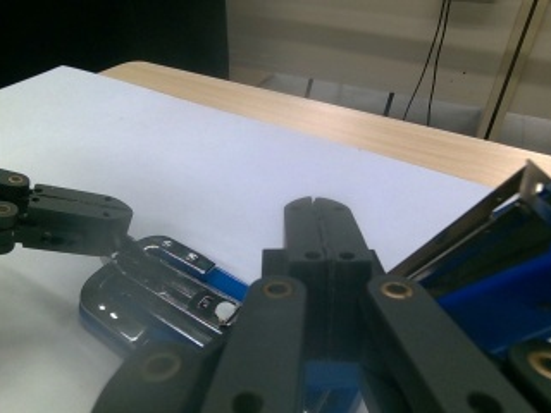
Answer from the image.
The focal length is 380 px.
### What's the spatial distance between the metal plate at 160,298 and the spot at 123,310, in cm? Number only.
2.2

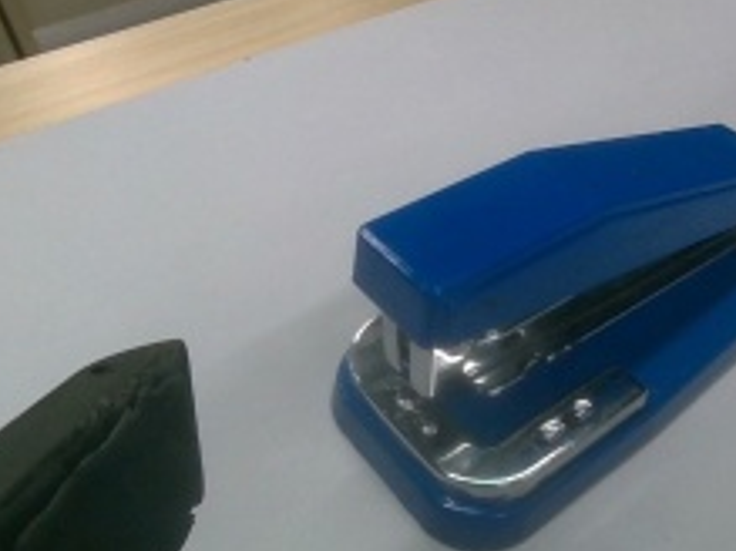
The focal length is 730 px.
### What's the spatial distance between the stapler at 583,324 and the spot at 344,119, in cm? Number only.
13.5

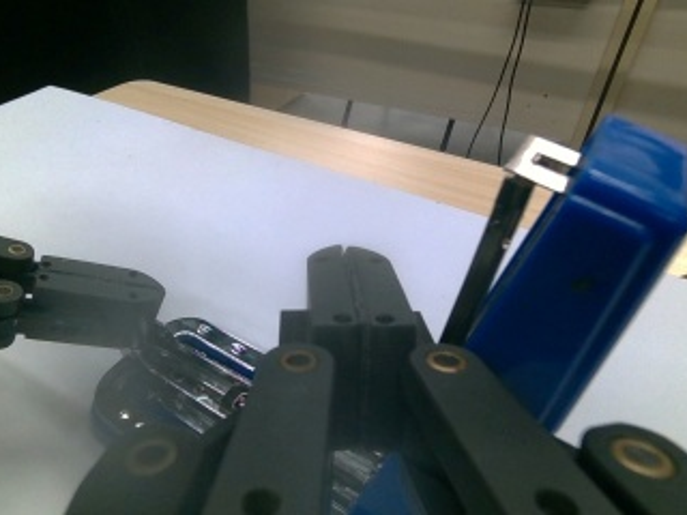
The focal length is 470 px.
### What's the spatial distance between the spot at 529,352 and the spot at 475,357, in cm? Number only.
0.9

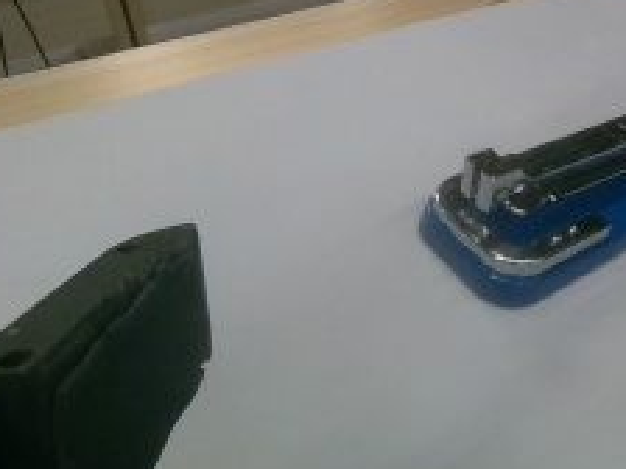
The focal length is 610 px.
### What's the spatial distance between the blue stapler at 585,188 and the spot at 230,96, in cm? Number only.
18.1

